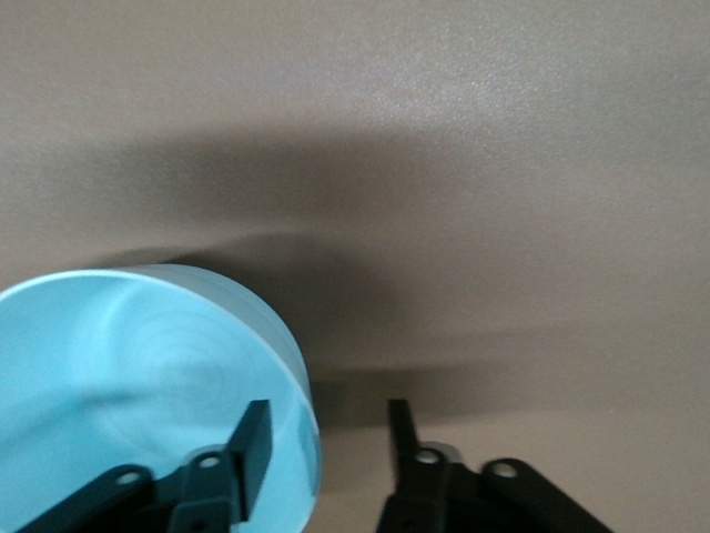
1. From the camera, how far is the blue bowl at (122,366)?
0.179 meters
2. What depth does the camera see the spot at pixel (527,150) at?
0.145 meters
3. What distance is the spot at pixel (586,240) from the camera at?
0.152 meters
4. Who's closer to the camera, the spot at pixel (78,509) or the spot at pixel (117,109)?
the spot at pixel (78,509)
5. Can you tell me whether the spot at pixel (604,452) or the spot at pixel (494,40) is closer to the camera?
the spot at pixel (494,40)
6. Estimate the camera's range to the spot at pixel (140,143).
0.150 meters
